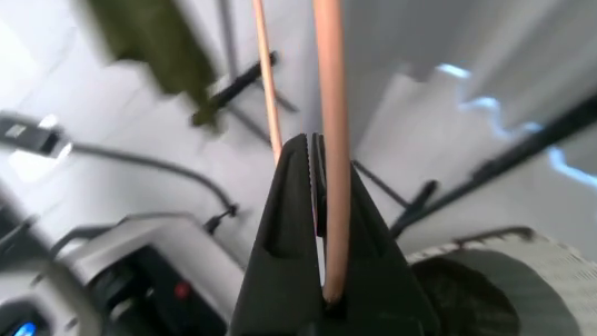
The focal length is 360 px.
How far is point [115, 109] located from point [440, 185], in centimetres?
=> 113 centimeters
Is point [448, 188] in excess of 220 centimeters from the lens?
=> No
What's the camera depth reading for point [115, 174], in centimetres?
=> 112 centimeters
Point [121, 284] nearer to the lens than point [440, 185]?
=> Yes
